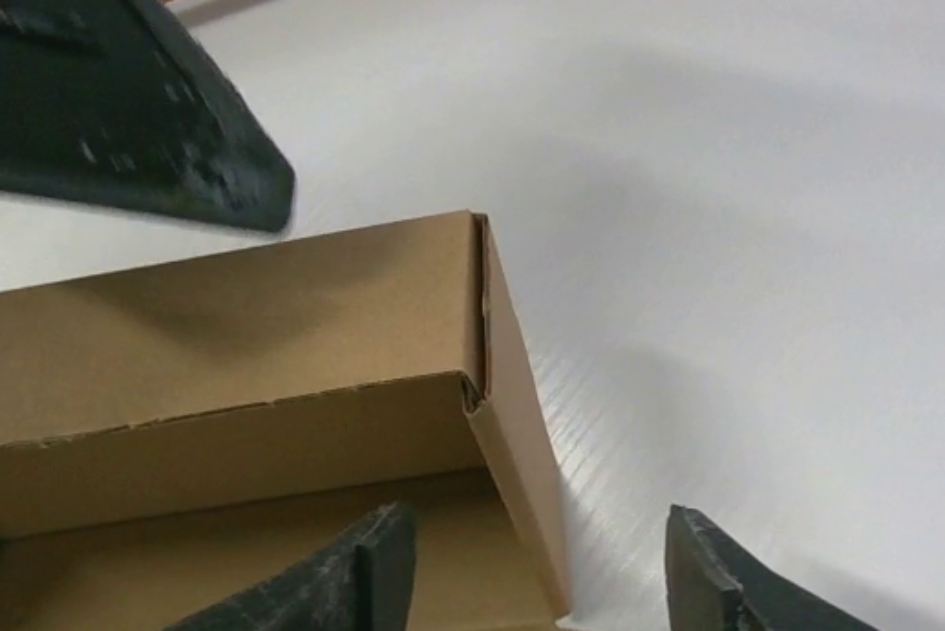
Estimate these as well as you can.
[request] How far should the end effector advance along its axis to be level with the cardboard at pixel (293, 342)? Reply in plain English.
[reply] Something like 2.2 centimetres.
[request] Is my end effector aligned on the cardboard at pixel (293, 342) inside 4 centimetres? Write 1 for yes and 0 for no.
[reply] 0
